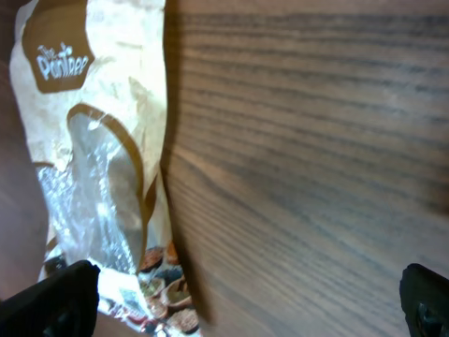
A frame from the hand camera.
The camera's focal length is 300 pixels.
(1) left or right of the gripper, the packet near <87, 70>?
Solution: left
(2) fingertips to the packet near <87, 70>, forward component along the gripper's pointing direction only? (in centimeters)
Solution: 9.3
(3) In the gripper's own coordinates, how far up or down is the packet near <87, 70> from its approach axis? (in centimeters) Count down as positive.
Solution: -5.1
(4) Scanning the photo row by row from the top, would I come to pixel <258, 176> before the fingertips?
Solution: yes
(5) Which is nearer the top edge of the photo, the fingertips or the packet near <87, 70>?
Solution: the packet near <87, 70>
